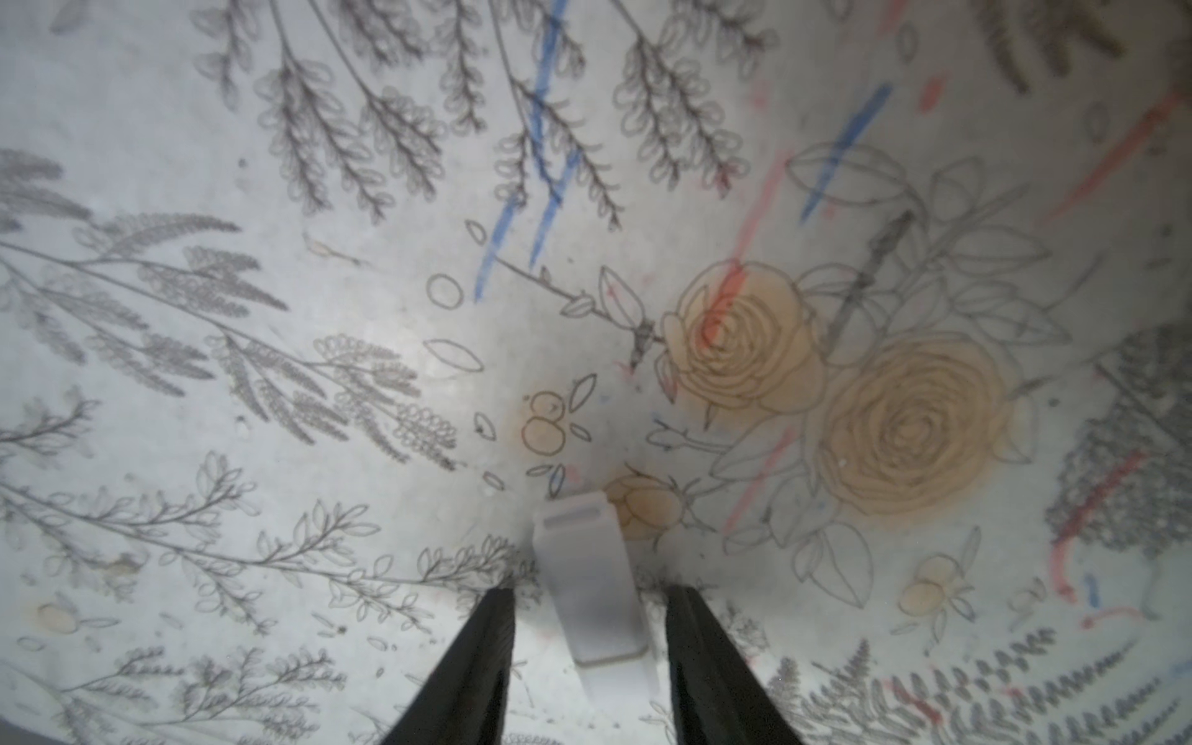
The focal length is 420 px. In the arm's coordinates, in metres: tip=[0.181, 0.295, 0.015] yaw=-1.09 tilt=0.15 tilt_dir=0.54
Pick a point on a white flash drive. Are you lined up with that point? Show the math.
White flash drive: pixel (598, 624)
Where the gripper would land: (593, 610)
Offset right in the picture ~ 0.000 m
Offset up in the picture ~ 0.001 m
Picture right, in the arm's axes = (cos(yaw), sin(yaw)) = (cos(-1.09), sin(-1.09)) = (0.462, -0.887)
Picture up, in the arm's axes = (-sin(yaw), cos(yaw)) = (0.887, 0.462)
Move = offset right * picture right + offset up * picture up = 0.000 * (0.462, -0.887) + 0.001 * (0.887, 0.462) = (0.001, 0.000) m
New position = tip + move = (0.181, 0.295) + (0.001, 0.000) = (0.182, 0.295) m
Distance to move = sqrt(0.001**2 + 0.000**2) = 0.001 m
Lined up (within 0.02 m)? 0.001 < 0.02, so yes
